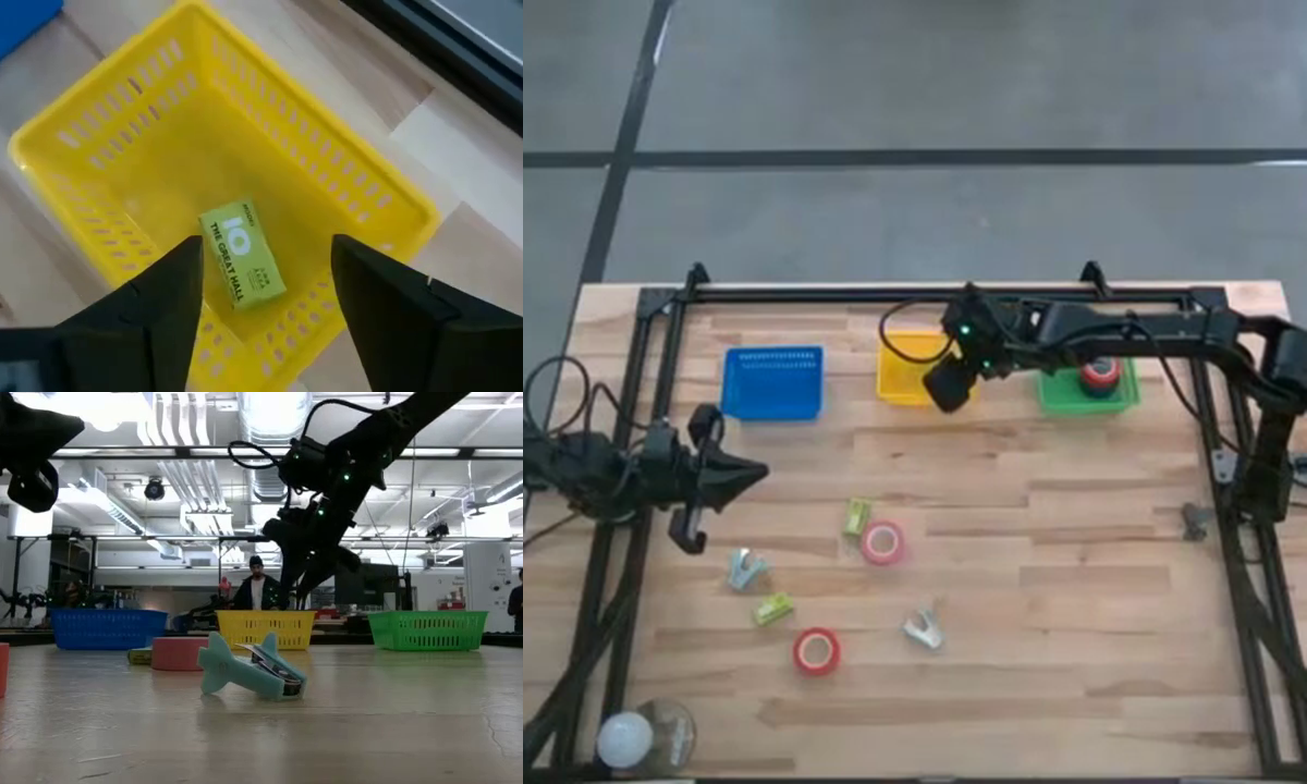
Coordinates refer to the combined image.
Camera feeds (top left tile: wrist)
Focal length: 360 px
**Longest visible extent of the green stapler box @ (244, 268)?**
~5.1 cm

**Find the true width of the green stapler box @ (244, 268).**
~2.6 cm

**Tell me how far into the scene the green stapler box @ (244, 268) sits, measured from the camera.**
~17.4 cm

